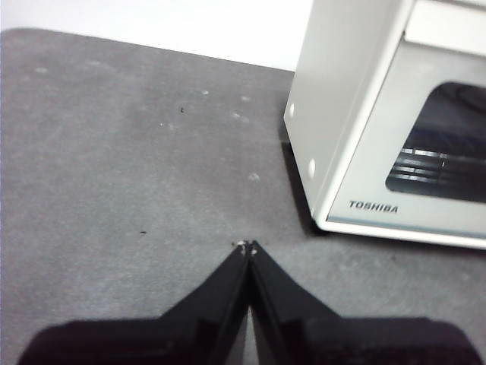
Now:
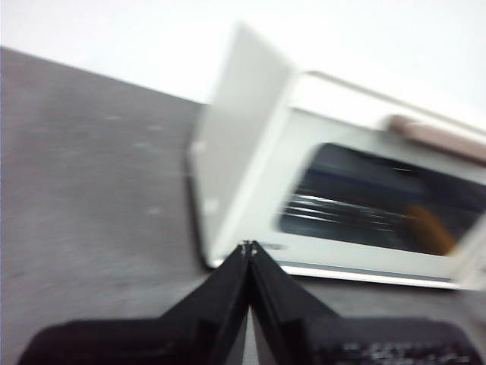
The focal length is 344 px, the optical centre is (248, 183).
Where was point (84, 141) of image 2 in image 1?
[184, 116]
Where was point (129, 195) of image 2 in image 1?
[228, 162]
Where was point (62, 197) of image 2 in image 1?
[171, 166]
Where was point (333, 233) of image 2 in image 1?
[454, 191]
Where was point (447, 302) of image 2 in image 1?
out of view
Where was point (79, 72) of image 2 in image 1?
[173, 53]
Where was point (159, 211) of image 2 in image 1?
[257, 177]
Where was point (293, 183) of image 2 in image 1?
[408, 135]
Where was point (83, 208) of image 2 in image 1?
[189, 176]
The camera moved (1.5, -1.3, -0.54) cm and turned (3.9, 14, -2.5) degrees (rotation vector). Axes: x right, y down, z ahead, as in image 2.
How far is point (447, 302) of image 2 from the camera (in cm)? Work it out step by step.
In image 1: out of view, so can't triangulate
Estimated depth ≈ 42.7 cm
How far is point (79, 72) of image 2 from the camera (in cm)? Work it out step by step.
In image 1: (173, 53)
Lens distortion: small
Without the rotation = (173, 53) rotated by (-3.9, -14, 2.5) degrees = (87, 64)
Parallax in x = 87 - 79 = 8 px, too small to triangulate
Estimated depth ≈ 64.6 cm
